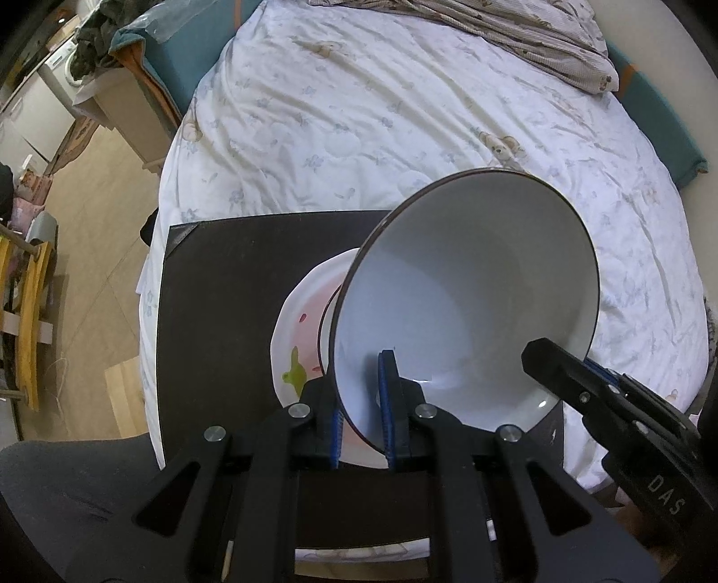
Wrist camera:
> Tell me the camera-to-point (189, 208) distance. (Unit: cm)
29.8 cm
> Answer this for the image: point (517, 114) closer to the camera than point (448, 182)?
nope
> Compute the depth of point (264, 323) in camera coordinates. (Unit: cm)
27.0 cm
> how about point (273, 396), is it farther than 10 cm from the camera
yep
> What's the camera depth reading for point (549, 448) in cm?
24.4 cm
